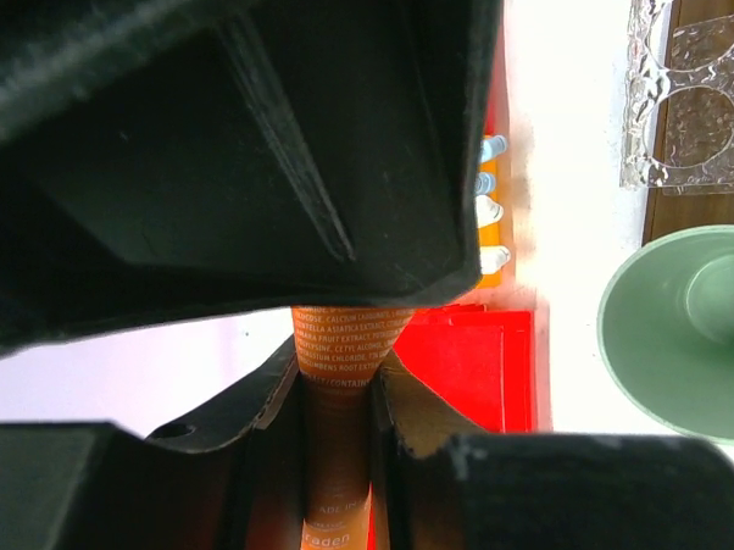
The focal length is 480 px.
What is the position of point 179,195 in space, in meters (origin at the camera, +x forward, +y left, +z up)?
(0.062, 0.024, 0.010)

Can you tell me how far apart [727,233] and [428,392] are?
16.5 cm

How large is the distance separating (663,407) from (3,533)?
24.2 cm

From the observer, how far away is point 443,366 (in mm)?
454

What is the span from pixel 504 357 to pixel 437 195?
31.4 cm

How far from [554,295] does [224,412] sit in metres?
0.351

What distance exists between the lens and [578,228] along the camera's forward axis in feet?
1.214

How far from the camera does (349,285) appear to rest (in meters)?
0.083

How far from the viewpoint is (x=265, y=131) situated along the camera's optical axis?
6.1 cm

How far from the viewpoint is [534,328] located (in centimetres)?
39.7

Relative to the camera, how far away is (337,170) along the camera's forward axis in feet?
0.225

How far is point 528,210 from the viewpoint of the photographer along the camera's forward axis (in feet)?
1.292

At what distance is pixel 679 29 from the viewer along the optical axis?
0.232 m

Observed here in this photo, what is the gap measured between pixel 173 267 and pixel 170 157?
0.66 inches

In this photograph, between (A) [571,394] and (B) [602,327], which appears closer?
(B) [602,327]

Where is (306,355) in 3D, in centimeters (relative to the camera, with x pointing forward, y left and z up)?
(10.4, 1.3, -1.8)

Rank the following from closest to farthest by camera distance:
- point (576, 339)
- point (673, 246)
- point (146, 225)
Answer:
point (146, 225) → point (673, 246) → point (576, 339)

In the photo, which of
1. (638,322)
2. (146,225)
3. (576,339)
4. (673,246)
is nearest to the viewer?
(146,225)

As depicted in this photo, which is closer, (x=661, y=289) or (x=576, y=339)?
(x=661, y=289)

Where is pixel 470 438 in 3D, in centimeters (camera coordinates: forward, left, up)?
(3.3, -0.7, -1.1)

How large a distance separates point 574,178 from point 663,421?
0.216m

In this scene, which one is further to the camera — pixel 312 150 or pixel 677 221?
pixel 677 221

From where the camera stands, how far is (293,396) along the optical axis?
0.294ft
